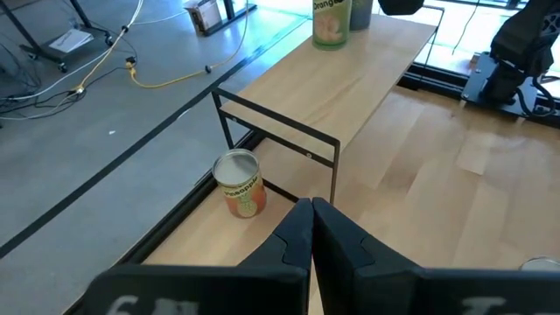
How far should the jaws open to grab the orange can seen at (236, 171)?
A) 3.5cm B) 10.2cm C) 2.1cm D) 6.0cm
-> D
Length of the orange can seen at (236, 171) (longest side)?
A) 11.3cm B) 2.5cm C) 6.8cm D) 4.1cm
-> A
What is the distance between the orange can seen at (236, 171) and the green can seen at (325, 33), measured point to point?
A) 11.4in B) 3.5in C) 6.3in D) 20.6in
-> A
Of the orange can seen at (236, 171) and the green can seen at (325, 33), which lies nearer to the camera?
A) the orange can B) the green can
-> A
